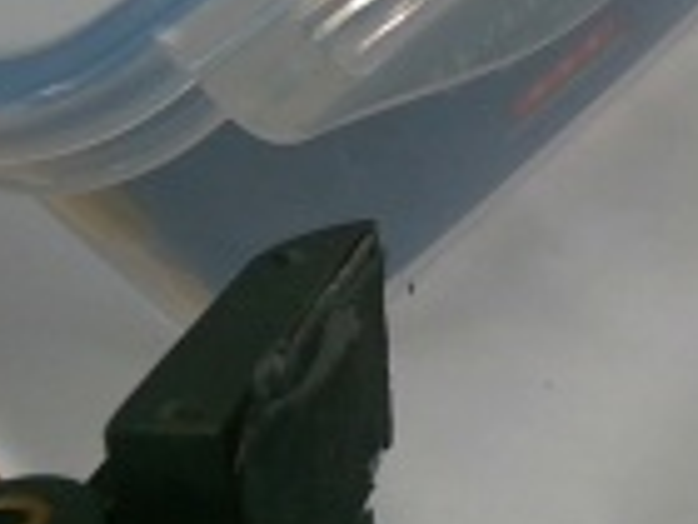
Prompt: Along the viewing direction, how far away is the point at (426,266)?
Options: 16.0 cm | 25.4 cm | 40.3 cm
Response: 16.0 cm

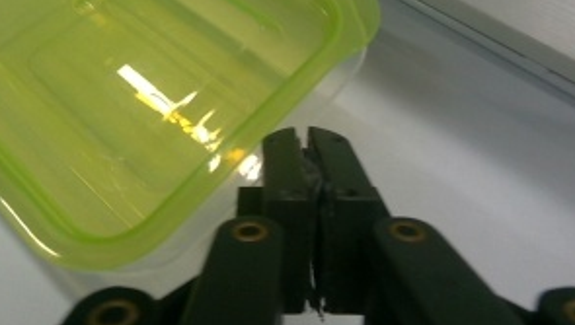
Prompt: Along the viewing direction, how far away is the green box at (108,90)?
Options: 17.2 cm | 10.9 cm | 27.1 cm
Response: 17.2 cm

